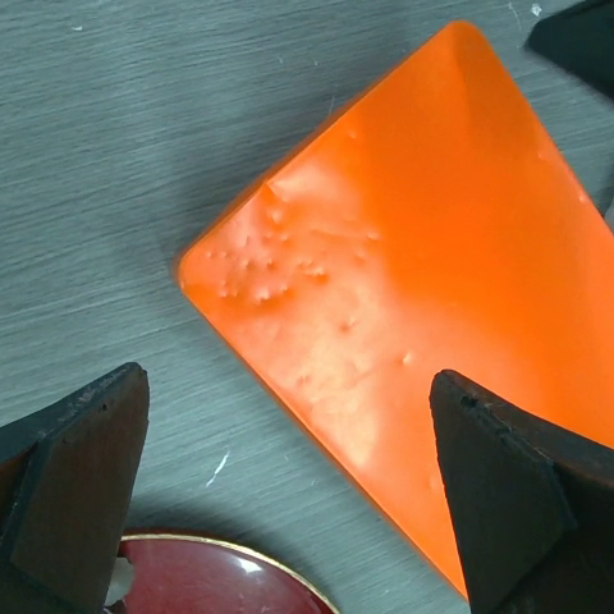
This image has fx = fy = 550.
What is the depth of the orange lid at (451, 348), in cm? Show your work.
Physical size ≈ 19.5 cm
Edge pixels: (325, 448), (605, 228)
Apparent size = sqrt((605 - 325)^2 + (448 - 228)^2) = 356 px
Depth = focal length * physical size / apparent size = 550 * 19.5 / 356 = 30.1 cm
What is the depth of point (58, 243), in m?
0.295
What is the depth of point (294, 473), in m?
0.344
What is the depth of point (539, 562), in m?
0.081
